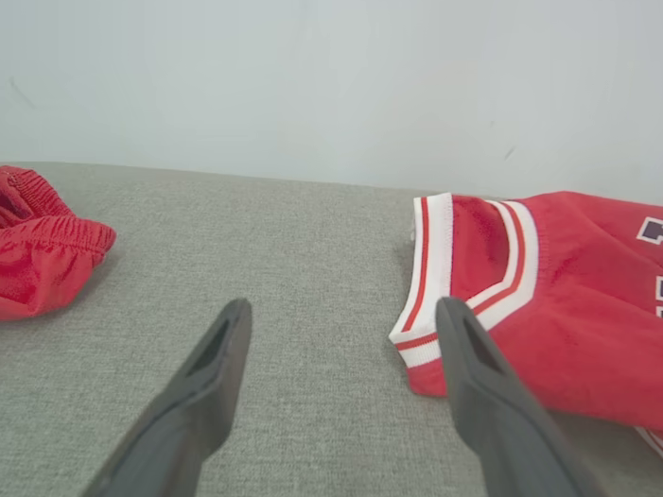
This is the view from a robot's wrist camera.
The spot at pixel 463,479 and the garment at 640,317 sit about 0.109 meters from each other.
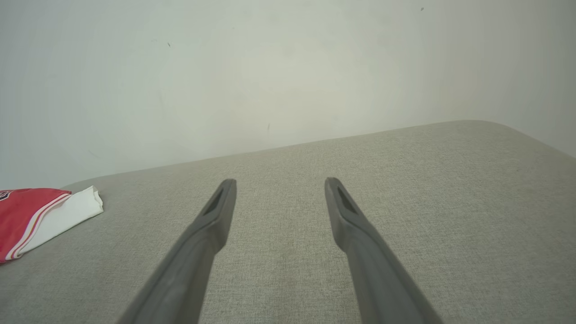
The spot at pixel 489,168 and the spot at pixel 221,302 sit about 0.347 meters from each other.
